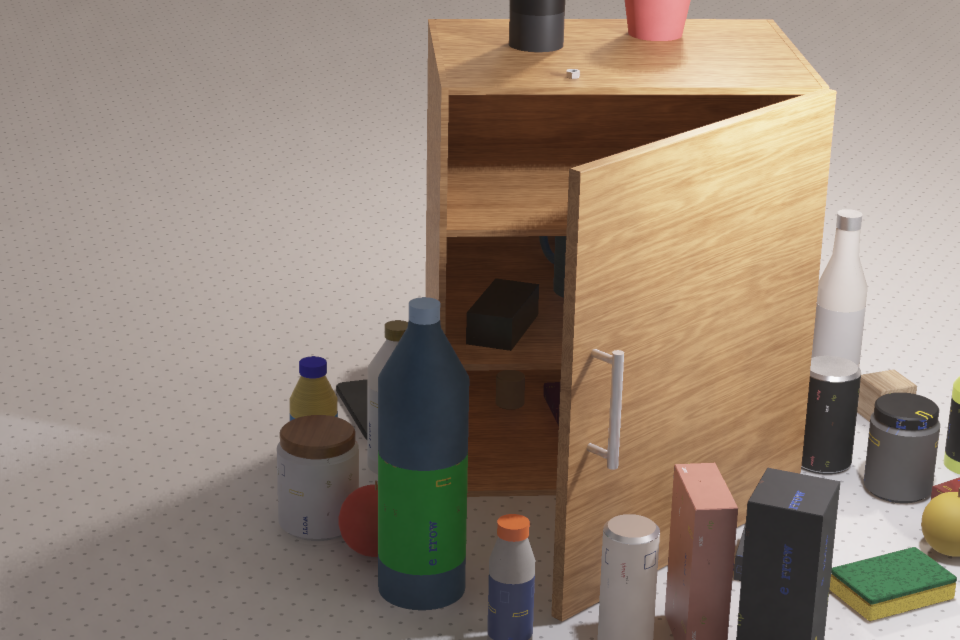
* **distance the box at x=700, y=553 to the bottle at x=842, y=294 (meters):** 0.6
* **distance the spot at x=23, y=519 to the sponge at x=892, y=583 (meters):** 0.9
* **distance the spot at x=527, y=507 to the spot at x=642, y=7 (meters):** 0.6
